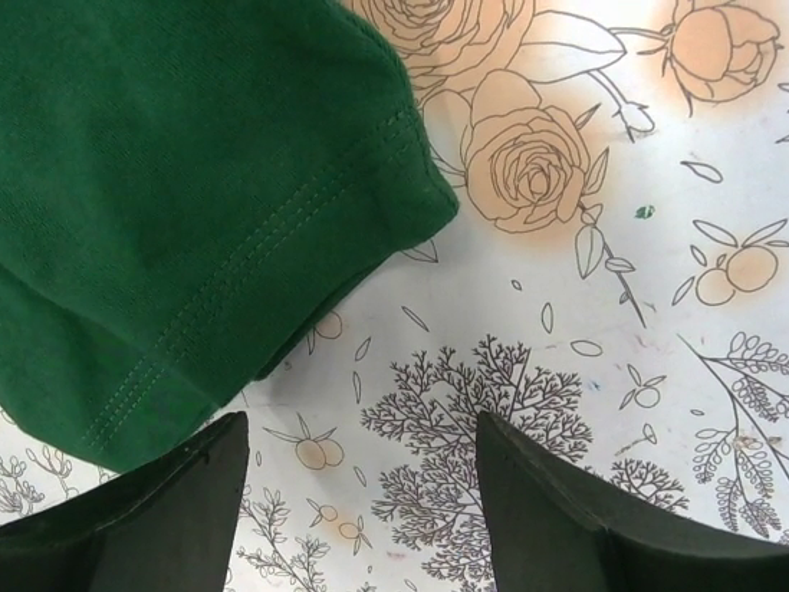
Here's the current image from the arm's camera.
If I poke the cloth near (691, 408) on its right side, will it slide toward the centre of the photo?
Yes.
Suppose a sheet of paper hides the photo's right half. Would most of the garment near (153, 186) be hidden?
No.
